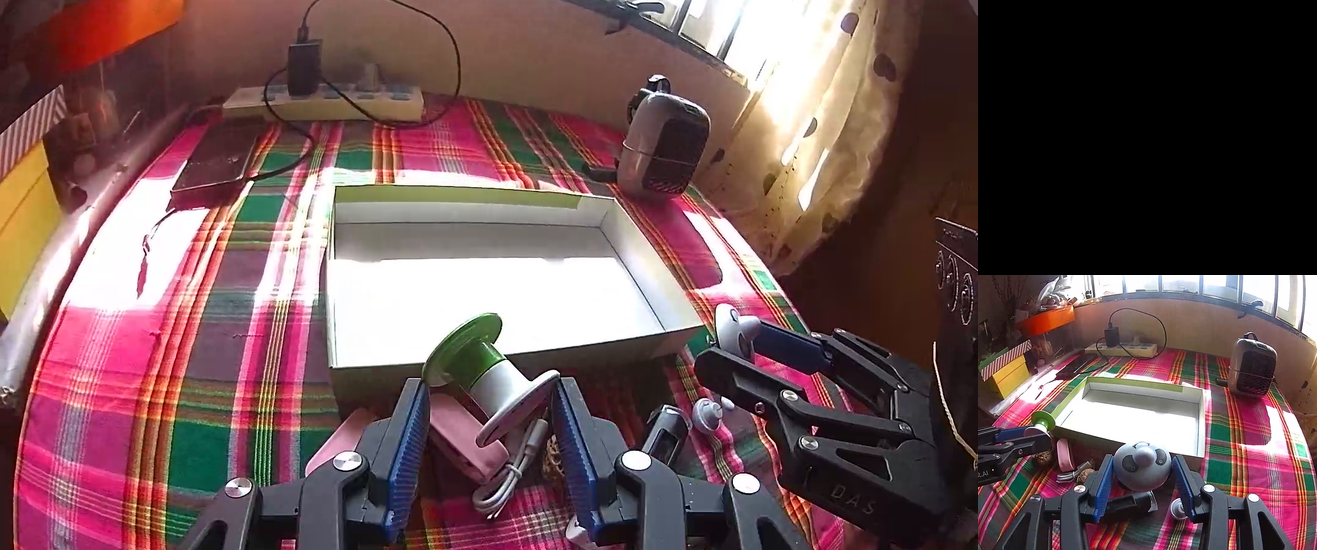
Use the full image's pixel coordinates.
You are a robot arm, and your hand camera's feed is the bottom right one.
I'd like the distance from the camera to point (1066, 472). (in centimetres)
Roughly 18.3 centimetres

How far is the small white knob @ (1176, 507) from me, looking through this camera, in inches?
Roughly 5.6 inches

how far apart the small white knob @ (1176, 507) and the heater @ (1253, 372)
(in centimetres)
Roughly 30.1 centimetres

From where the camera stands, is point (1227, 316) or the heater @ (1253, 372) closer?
The heater @ (1253, 372)

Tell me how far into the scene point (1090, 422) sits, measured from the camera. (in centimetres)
Roughly 26.0 centimetres

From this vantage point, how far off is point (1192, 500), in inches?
Roughly 2.7 inches

